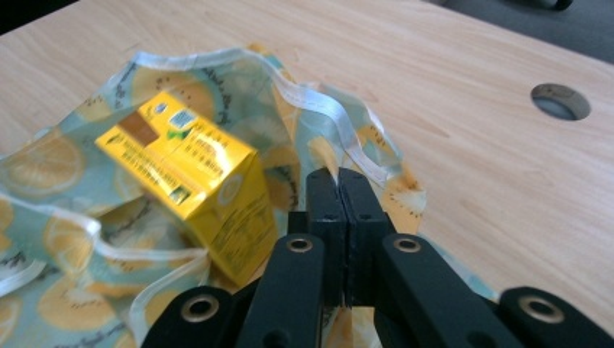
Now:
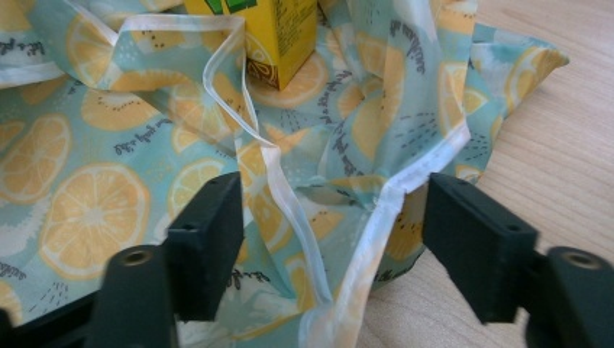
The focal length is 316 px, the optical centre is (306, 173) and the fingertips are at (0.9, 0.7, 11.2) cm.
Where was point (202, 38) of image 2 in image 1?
[167, 263]
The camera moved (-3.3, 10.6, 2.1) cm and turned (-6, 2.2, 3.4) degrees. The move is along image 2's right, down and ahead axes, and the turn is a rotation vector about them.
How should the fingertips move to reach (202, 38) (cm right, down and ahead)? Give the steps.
Match in image 1: (167, 263)
Lens distortion: small
With the camera's turn undone = (167, 263) rotated by (6, -2.2, -3.4) degrees = (161, 238)
Parallax in y = 238 - 38 = 200 px
Pixels from centre = 238 - 173 = 65 px
Depth = (focal length * move down - pixels from centre * move ahead) / parallax = (316 * 10.6 - 65 * 2.1) / 200 = (3349.6 - 136.5) / 200 = 3213.1 / 200 = 16.1 cm
Right of the camera = (x - centre x) * depth / focal length = (202 - 306) * 16.1 / 316 = -5.3 cm
Down from the camera = (y - centre y) * depth / focal length = (38 - 173) * 16.1 / 316 = -6.9 cm
From the fingertips = (right, down, depth) - fingertips = (-5.3, -6.9, 16.1) - (0.9, 0.7, 11.2) = (-6.2, -7.6, 4.9) cm
Between the fingers? no
